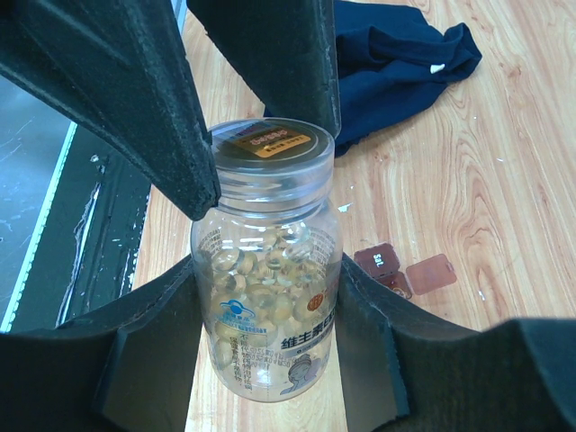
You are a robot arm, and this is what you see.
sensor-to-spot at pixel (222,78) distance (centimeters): 48.8
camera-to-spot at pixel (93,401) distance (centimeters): 6.3
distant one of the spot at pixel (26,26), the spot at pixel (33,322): spot at pixel (33,322)
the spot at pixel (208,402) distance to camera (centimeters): 31.1
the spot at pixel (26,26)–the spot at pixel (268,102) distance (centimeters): 6.7
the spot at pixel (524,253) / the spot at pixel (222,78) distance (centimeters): 42.4
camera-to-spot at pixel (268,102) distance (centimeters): 11.9
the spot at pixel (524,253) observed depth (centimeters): 35.1
